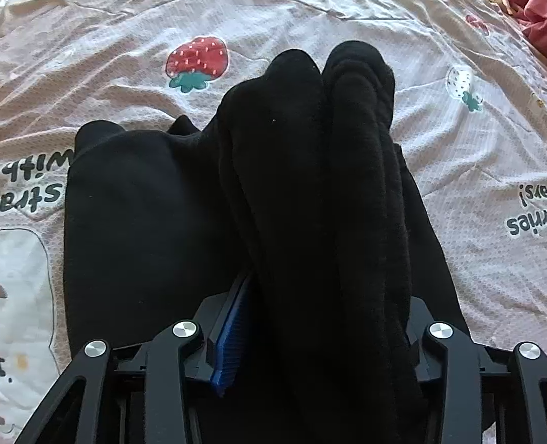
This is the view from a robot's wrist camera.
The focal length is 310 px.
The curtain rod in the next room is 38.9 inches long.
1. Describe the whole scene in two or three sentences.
A black fabric item, partly folded and bunched up, rests on a white cloth printed with berries and lettering. Black gripper parts with shiny round fasteners reach in from the bottom edge. A bit of red fabric shows at the top right corner.
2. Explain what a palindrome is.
A palindrome is a word or phrase that reads the same forwards and backwards.
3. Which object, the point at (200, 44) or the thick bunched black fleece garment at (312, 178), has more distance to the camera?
the point at (200, 44)
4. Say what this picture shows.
A bunched-up piece of black fabric lies on a white printed cloth, with the dark jaws of a gripper at the bottom of the view.
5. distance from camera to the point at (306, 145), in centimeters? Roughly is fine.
10cm
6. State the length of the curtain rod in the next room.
38.9 inches
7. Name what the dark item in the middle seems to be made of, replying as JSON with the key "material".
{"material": "soft fabric"}
